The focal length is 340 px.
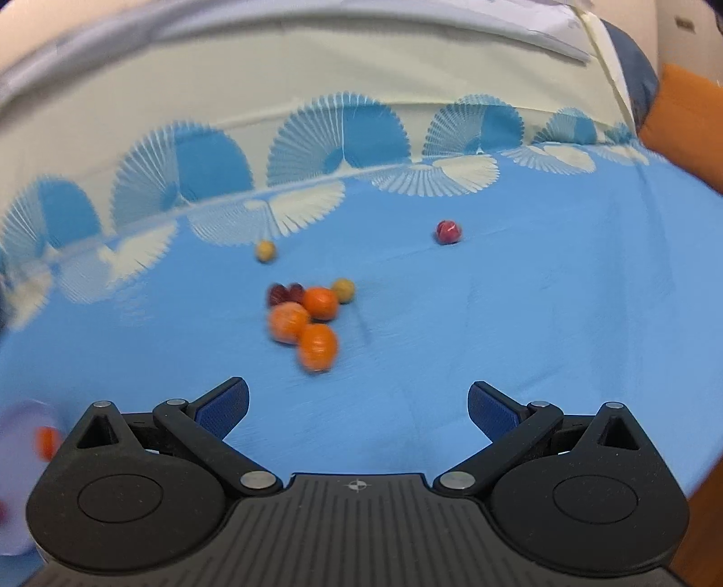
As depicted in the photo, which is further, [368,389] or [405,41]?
[405,41]

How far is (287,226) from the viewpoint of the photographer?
1.596ft

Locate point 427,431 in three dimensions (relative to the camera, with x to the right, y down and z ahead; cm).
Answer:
(5.1, 9.7, 23.6)

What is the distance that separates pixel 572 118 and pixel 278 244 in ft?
2.601

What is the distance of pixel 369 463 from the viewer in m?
0.222

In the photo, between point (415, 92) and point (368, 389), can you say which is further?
point (415, 92)

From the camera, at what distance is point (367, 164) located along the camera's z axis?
607mm

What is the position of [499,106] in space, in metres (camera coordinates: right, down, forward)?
(0.306, -0.427, 0.600)

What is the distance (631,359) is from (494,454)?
0.295 meters

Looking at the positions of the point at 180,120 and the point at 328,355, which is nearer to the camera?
the point at 328,355

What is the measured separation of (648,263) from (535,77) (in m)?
0.540

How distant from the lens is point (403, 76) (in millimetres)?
535

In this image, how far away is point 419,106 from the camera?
57.2cm

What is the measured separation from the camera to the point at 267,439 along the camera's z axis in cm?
24.4

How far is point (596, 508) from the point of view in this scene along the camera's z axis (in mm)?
40

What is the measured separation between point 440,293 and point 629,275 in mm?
261

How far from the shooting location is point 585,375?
0.809 feet

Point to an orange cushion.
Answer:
(687, 135)
